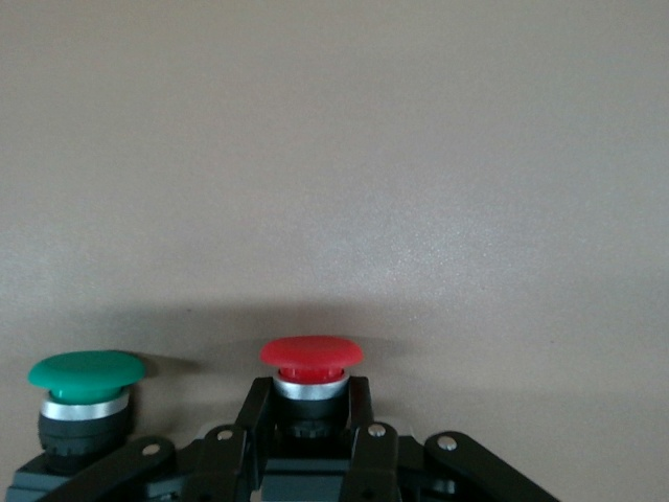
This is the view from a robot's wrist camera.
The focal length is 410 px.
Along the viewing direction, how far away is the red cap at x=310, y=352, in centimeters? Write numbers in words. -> fifteen centimetres
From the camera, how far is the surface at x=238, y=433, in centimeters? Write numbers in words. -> twelve centimetres
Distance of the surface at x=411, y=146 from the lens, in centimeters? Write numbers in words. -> eighteen centimetres
